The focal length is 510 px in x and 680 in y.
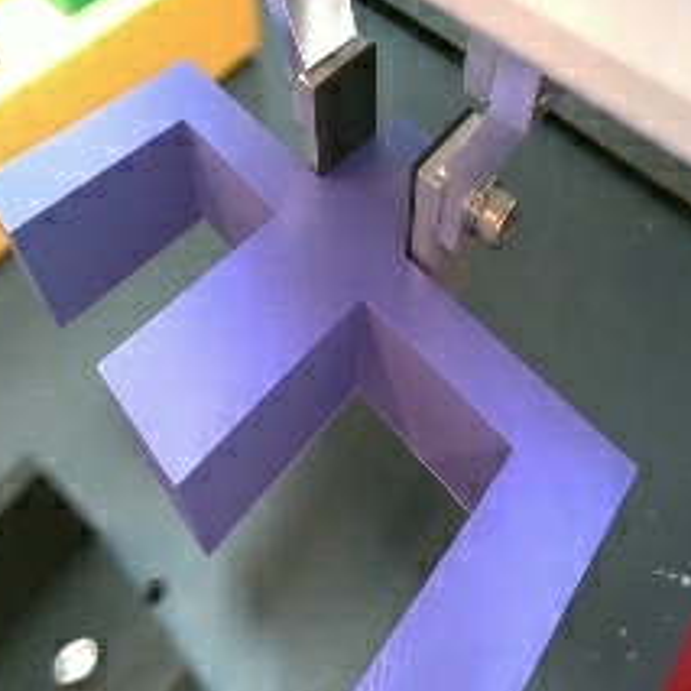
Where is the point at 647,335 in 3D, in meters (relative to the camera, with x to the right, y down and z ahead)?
(0.139, -0.003, 0.228)

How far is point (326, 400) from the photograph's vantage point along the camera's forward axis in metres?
0.130

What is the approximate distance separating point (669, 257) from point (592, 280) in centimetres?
4.5

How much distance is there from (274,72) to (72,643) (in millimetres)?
250

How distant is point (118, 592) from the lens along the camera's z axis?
0.174 metres

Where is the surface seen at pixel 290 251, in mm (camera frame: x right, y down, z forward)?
(-14, -18, 126)

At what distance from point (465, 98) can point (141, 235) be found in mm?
213

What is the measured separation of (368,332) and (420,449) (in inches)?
1.10

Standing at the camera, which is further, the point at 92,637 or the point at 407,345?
the point at 92,637

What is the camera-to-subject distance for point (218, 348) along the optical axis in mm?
113

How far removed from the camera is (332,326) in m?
0.117

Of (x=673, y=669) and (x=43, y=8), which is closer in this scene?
(x=673, y=669)

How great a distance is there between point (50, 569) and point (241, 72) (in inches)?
9.10

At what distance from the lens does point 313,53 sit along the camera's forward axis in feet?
0.419

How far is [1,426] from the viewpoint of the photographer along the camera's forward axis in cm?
20.8

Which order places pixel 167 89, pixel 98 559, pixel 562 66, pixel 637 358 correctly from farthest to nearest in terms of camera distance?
pixel 637 358 → pixel 98 559 → pixel 167 89 → pixel 562 66

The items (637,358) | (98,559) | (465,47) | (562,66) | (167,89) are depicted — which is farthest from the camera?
(465,47)

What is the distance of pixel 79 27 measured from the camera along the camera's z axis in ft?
0.766

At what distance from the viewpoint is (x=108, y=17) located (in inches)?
9.37

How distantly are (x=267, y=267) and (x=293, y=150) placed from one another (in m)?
0.170

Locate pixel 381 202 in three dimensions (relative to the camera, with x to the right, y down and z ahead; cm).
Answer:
(1.0, -2.9, 13.5)

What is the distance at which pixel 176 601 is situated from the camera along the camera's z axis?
0.179m

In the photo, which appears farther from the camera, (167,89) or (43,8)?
(43,8)
